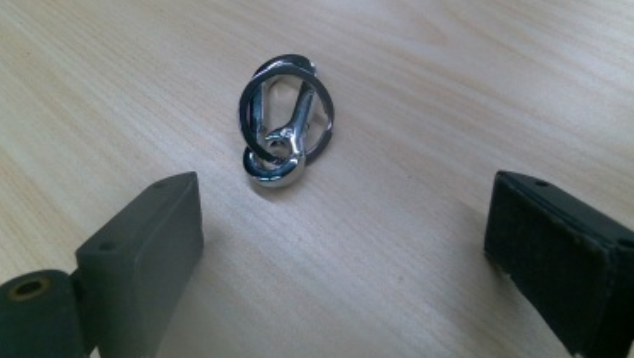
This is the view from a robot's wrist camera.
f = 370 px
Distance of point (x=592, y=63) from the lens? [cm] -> 13.7 centimeters.
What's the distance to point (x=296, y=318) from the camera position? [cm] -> 9.4 centimeters.
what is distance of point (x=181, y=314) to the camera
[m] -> 0.094 meters.
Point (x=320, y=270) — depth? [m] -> 0.100 meters.
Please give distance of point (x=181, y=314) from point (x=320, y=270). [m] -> 0.037 meters.
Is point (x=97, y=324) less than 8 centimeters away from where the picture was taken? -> Yes.
